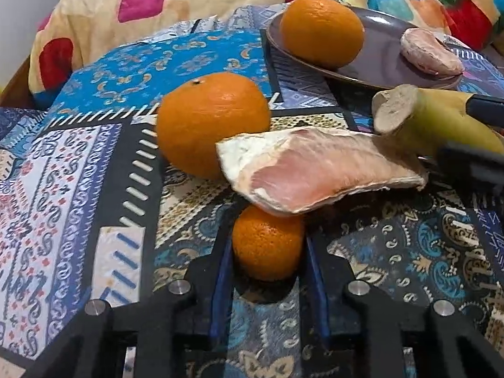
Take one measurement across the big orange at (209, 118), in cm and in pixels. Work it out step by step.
Physical size ≈ 6.0 cm
Opposite edges: (168, 160), (249, 79)
Apparent size = sqrt((249 - 168)^2 + (160 - 79)^2) = 115 px
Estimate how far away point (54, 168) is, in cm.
15.3
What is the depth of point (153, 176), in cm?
15.5
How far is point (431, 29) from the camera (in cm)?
49.2
